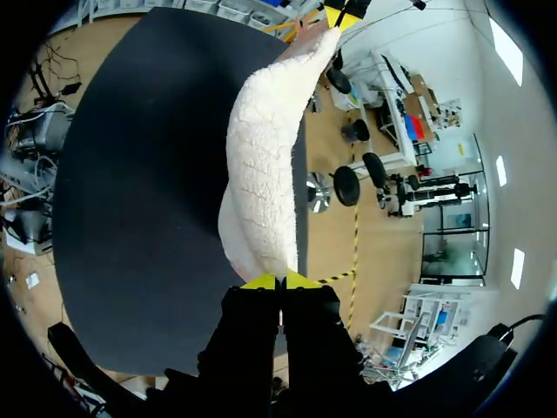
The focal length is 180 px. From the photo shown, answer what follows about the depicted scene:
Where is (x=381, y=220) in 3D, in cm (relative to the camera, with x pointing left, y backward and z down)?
(-136.4, -227.2, 18.3)

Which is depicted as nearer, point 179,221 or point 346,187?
point 179,221

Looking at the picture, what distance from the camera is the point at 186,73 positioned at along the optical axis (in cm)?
34.1

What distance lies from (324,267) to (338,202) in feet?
2.096

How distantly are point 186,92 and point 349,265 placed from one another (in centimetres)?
192.5

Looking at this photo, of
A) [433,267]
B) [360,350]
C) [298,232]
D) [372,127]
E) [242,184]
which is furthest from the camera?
[433,267]

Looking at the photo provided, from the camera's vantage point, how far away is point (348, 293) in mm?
1744

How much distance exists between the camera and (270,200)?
11.6 centimetres

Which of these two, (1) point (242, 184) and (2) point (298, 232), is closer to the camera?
(1) point (242, 184)

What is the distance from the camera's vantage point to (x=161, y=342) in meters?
0.262

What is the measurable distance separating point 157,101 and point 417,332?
3.265 metres

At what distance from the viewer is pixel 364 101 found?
209.6cm

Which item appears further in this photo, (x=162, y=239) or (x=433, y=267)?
(x=433, y=267)

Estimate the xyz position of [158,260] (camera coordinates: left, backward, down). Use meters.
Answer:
(0.252, -0.299, 0.108)

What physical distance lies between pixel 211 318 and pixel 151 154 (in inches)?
15.15

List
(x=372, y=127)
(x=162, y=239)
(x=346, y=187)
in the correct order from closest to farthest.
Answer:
(x=162, y=239) < (x=346, y=187) < (x=372, y=127)

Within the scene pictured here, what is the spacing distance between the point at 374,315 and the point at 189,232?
2765 mm

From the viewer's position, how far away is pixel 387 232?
2.359 m

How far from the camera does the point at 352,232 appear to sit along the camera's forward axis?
183.1cm

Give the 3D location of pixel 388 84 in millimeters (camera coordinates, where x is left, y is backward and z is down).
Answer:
(-1133, -1389, -1322)

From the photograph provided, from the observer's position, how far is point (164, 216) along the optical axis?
31.5cm

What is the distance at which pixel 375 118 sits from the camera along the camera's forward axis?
8.218ft

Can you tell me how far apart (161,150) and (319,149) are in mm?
1518
